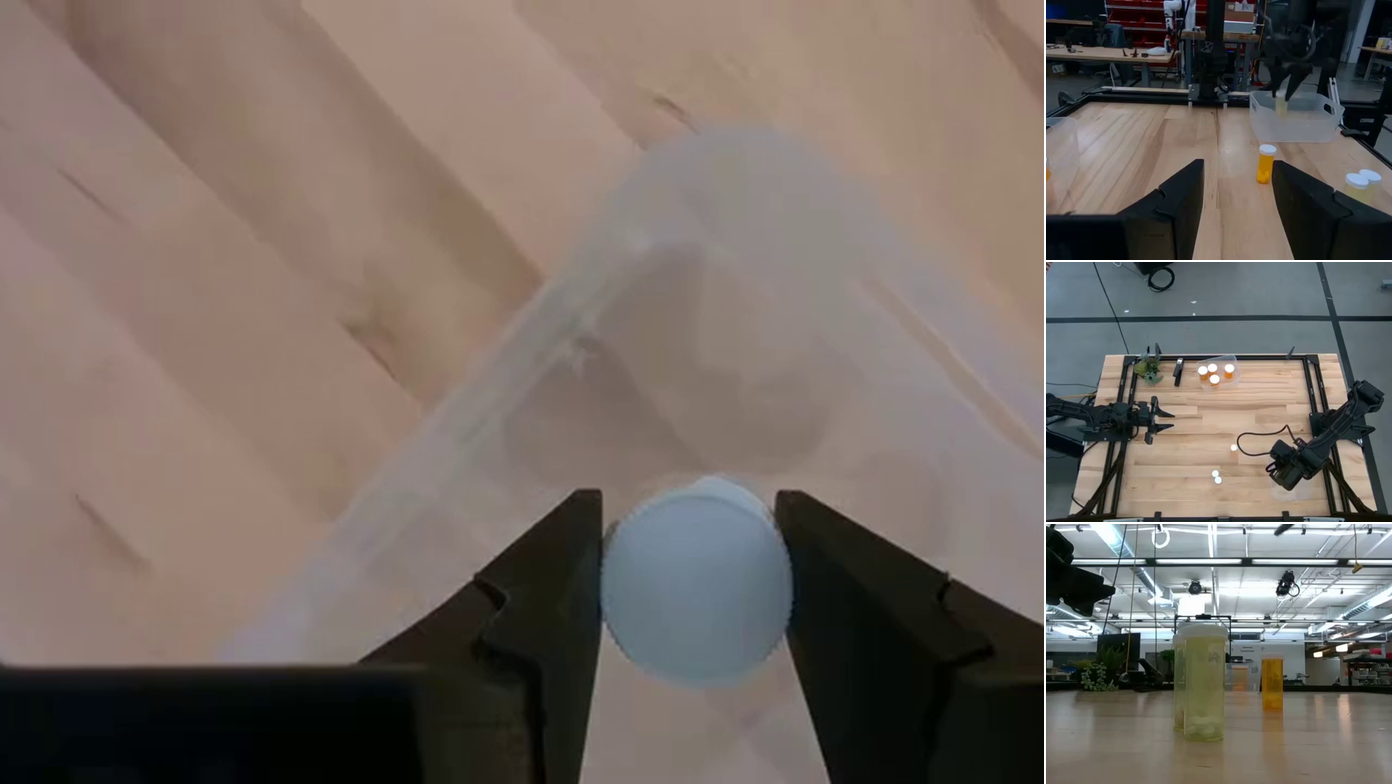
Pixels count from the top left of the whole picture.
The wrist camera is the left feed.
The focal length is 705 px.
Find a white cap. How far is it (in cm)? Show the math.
Location: (696, 586)
Edge pixels: (696, 480), (696, 686)
Apparent span = 686 - 480 = 206 px
Physical span ≈ 2.9 cm
Distance from the camera = focal length × physical span / apparent span = 705 × 2.9 / 206 = 9.9 cm
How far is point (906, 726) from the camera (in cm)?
6.6
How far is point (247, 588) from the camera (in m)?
0.204
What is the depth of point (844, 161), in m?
0.188
